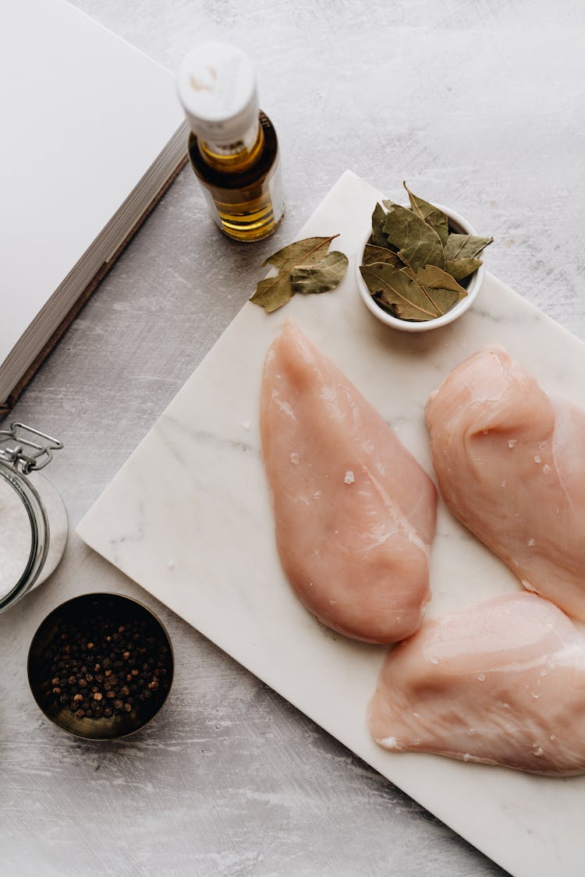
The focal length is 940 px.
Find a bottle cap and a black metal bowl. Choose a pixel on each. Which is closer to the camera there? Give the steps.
Bottle cap: at (218, 92), depth ≈ 43.7 cm
Black metal bowl: at (100, 666), depth ≈ 54.6 cm
Comparison: 43.7 < 54.6
Closer: bottle cap
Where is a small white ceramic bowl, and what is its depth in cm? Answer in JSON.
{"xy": [437, 320], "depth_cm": 52.1}
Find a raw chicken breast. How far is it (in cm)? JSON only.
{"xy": [342, 496], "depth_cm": 53.7}
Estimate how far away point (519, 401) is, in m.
0.521
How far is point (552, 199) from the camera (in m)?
0.582
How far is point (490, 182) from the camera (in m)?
0.584
